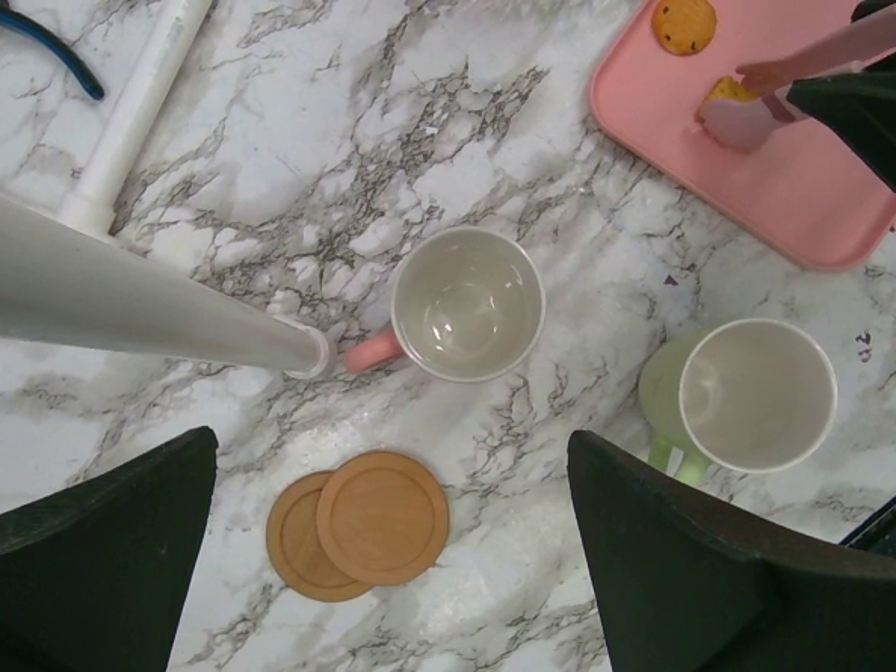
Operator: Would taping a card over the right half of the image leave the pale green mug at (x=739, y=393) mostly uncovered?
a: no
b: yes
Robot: a
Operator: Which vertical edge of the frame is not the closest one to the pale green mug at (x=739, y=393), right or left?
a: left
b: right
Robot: a
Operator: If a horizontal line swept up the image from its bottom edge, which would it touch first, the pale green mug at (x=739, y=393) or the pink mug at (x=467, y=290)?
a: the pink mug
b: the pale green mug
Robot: b
